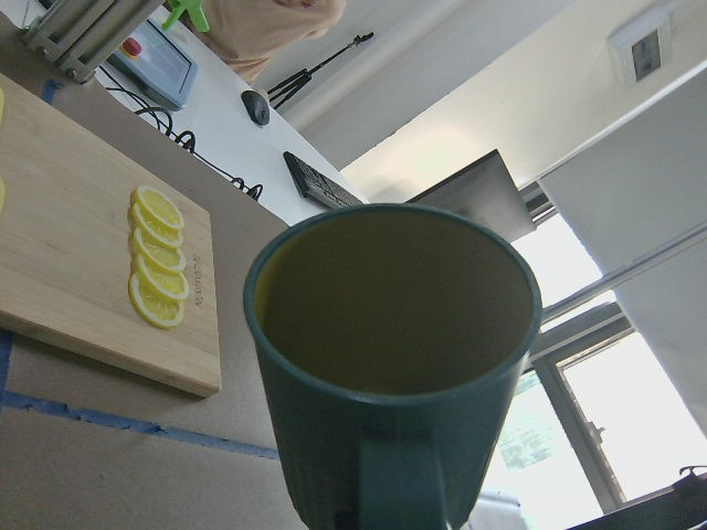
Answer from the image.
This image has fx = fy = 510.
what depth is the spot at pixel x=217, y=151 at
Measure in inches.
39.5 inches
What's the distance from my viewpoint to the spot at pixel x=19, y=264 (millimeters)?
361 millimeters
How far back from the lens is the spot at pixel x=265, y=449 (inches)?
20.1 inches
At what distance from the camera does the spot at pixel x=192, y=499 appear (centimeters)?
40.5 centimeters
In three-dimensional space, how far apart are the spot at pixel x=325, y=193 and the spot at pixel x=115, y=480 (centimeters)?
108.7 centimeters
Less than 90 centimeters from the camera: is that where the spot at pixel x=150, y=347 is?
yes
